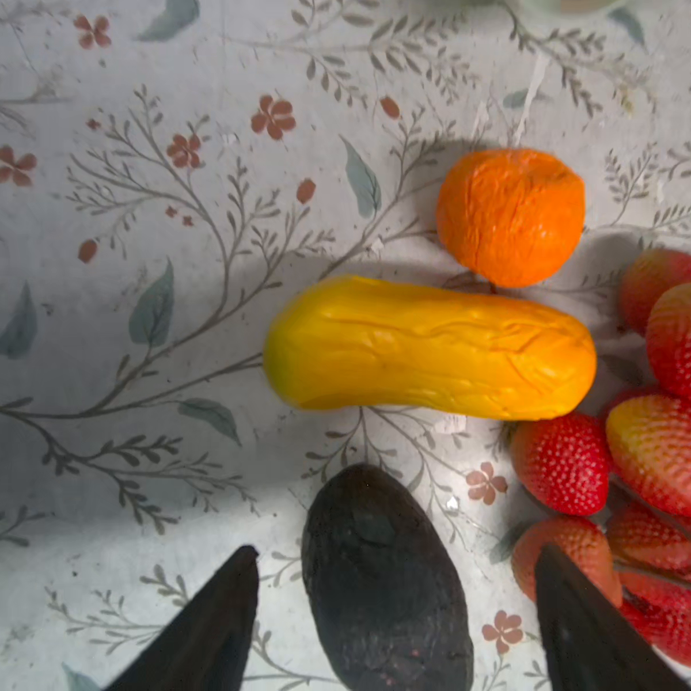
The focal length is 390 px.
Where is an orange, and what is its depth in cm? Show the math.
Position in the image: (512, 202)
Opposite edges: (437, 218), (584, 218)
Size in pixels = 584 - 437 = 147 px
Actual size ≈ 5.0 cm
Depth = focal length * actual size / size in pixels = 390 * 5.0 / 147 = 13.3 cm
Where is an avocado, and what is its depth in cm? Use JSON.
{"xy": [381, 581], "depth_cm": 10.8}
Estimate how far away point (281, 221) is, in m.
0.156
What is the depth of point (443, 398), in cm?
13.8
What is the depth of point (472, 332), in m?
0.128
